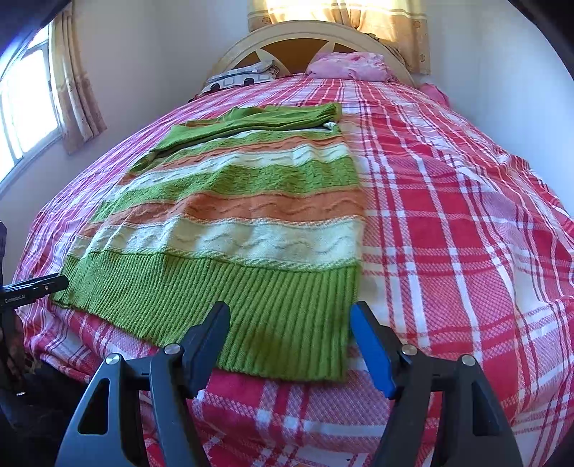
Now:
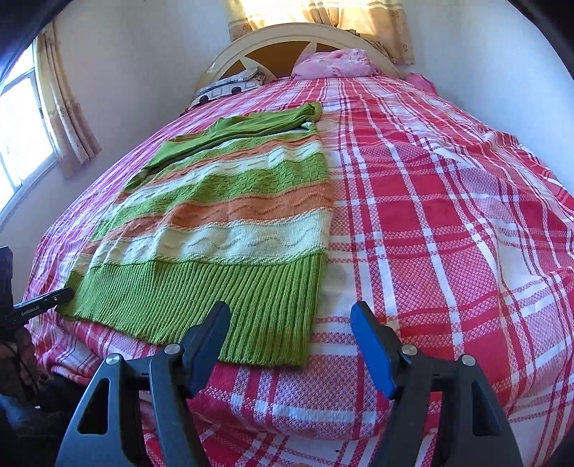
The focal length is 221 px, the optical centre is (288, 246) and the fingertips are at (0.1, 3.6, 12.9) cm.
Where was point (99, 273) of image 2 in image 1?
[99, 260]
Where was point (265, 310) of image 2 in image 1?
[298, 321]
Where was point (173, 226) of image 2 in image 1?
[187, 217]
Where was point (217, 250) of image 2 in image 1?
[239, 249]
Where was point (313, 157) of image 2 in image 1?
[342, 160]
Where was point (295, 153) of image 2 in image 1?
[322, 153]
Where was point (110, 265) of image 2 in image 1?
[111, 252]
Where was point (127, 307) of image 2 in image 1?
[129, 302]
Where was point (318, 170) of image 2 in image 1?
[349, 175]
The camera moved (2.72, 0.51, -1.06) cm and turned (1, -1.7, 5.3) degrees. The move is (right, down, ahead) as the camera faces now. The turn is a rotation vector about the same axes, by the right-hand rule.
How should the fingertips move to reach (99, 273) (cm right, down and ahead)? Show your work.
Same point in image 1: (99, 260)
Lens distortion: too large to triangulate
Estimated depth ≈ 20.3 cm
Right of the camera ≈ -24.0 cm
Down from the camera ≈ 3.5 cm
From the fingertips = (right, down, depth) - fingertips = (-24.0, 3.5, 20.3) - (0.1, 3.6, 12.9) = (-24.1, -0.1, 7.4) cm
Would closing now pinch that exact spot? no
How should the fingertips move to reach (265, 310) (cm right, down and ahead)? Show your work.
Same point in image 1: (298, 321)
Lens distortion: small
With the camera's turn undone = (298, 321) rotated by (-1, 1.7, -5.3) degrees = (312, 324)
Shift in x = 312 - 265 = 47 px
Pixels from centre = 312 - 288 = 24 px
Depth = (focal length × move right - pixels from centre × move ahead) / shift = (221 × 2.72 - 24 × (-1.06)) / 47 = (601.12 - (-25.44)) / 47 = 626.56 / 47 = 13.3 cm
Right of the camera = (x - centre x) × depth / focal length = (265 - 288) × 13.3 / 221 = -1.4 cm
Down from the camera = (y - centre y) × depth / focal length = (310 - 246) × 13.3 / 221 = 3.9 cm
From the fingertips = (right, down, depth) - fingertips = (-1.4, 3.9, 13.3) - (0.1, 3.6, 12.9) = (-1.5, 0.3, 0.4) cm
Would closing now pinch that exact spot? yes
